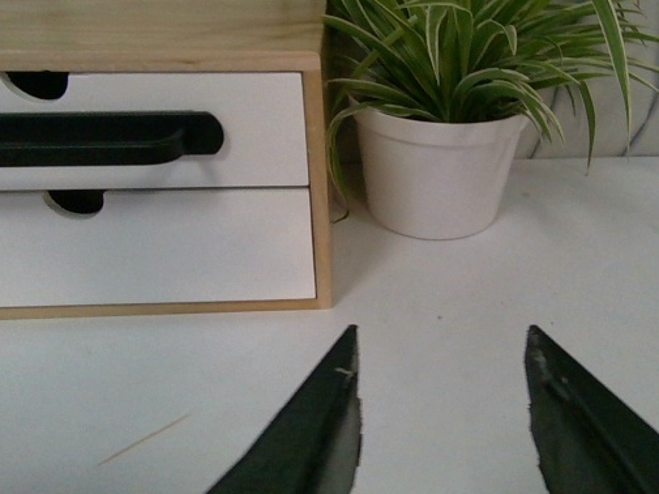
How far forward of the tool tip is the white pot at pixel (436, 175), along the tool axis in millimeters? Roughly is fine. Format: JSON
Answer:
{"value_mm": 342}
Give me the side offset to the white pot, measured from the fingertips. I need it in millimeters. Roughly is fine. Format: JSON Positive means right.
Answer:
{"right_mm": 32}
